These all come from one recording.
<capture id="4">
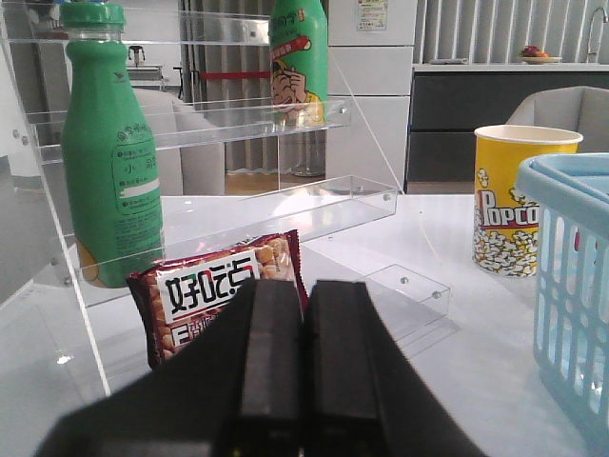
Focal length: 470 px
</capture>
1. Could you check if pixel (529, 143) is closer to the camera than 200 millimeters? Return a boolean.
false
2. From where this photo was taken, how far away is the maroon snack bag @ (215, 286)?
~350 millimeters
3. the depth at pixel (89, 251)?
~353 millimeters
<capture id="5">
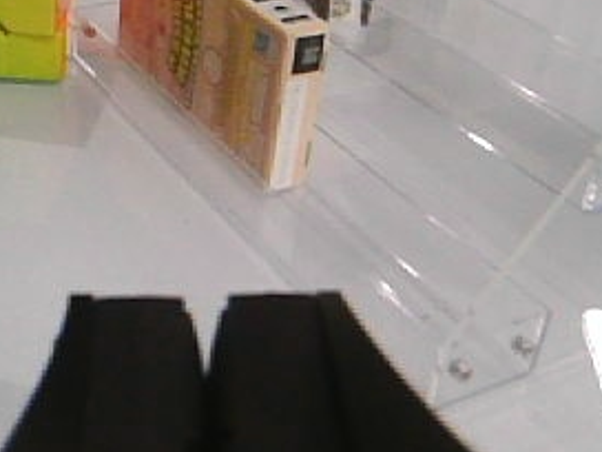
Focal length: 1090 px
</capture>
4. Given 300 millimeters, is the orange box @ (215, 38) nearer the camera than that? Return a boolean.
false
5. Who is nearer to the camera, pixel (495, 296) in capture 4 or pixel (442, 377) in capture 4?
pixel (442, 377) in capture 4
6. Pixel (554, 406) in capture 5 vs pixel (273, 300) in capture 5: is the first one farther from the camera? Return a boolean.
true
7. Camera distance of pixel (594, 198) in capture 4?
~291 millimeters
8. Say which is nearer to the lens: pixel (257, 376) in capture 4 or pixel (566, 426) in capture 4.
pixel (257, 376) in capture 4
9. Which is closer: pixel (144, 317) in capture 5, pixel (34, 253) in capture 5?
pixel (144, 317) in capture 5
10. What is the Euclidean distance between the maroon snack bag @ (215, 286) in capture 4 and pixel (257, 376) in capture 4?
~281 millimeters
